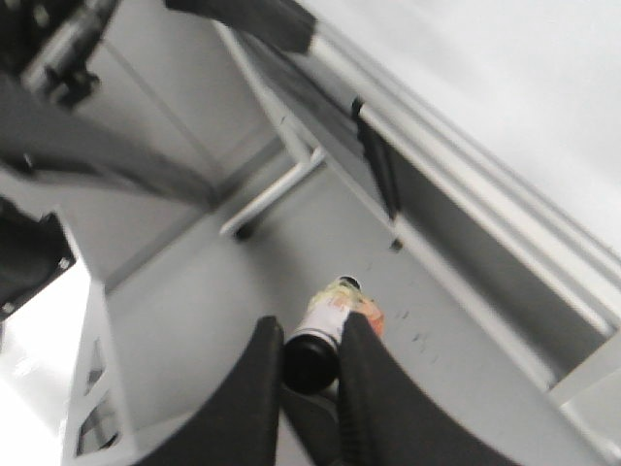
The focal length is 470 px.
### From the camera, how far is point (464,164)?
0.363m

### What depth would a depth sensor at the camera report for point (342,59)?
0.441m

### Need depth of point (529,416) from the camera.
0.984m

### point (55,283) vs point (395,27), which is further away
point (55,283)

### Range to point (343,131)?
0.587m

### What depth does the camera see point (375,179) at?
0.632m

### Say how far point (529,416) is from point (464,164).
0.829m

